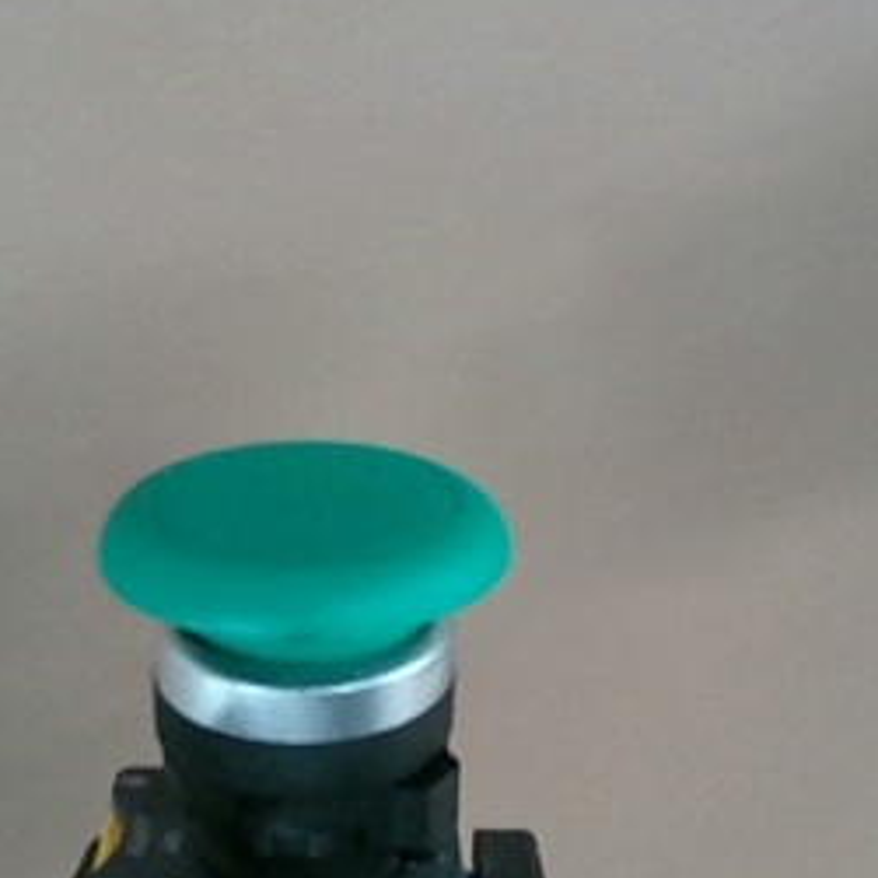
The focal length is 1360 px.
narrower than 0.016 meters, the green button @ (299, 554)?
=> nope
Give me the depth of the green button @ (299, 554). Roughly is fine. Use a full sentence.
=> In this image, the depth of the green button @ (299, 554) is roughly 5 inches.
